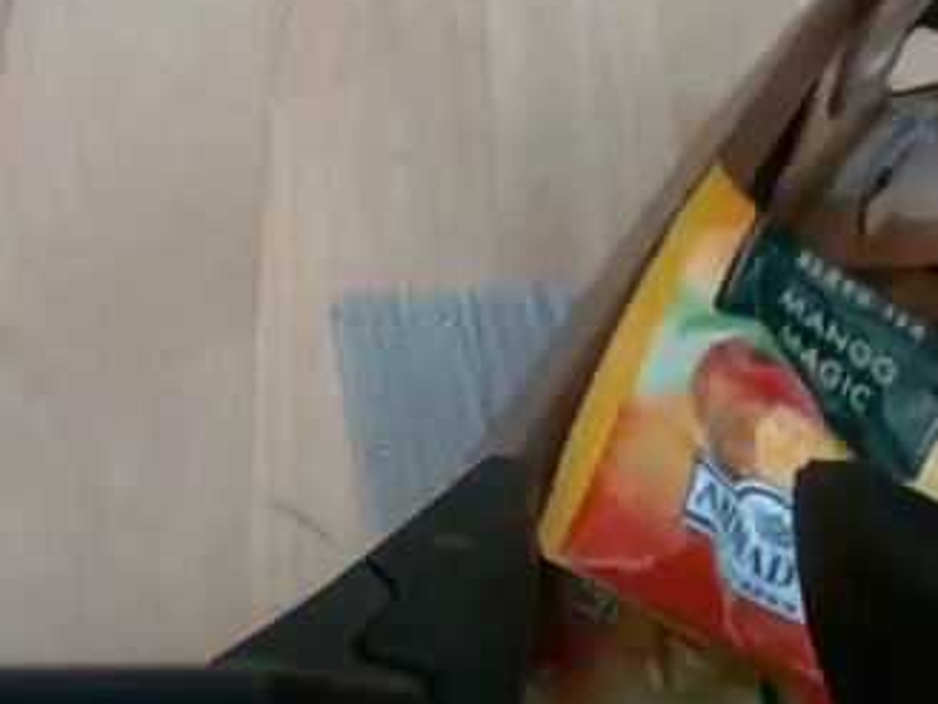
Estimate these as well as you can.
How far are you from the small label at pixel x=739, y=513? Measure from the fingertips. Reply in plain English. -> The gap from the gripper tips to the small label at pixel x=739, y=513 is around 12 millimeters.
